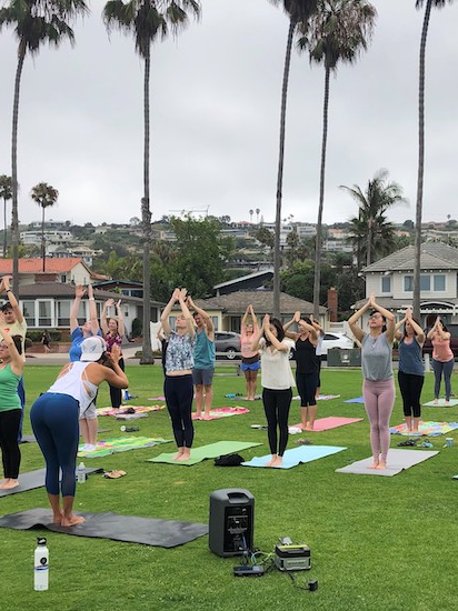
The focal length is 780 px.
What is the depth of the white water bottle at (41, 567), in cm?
507.0
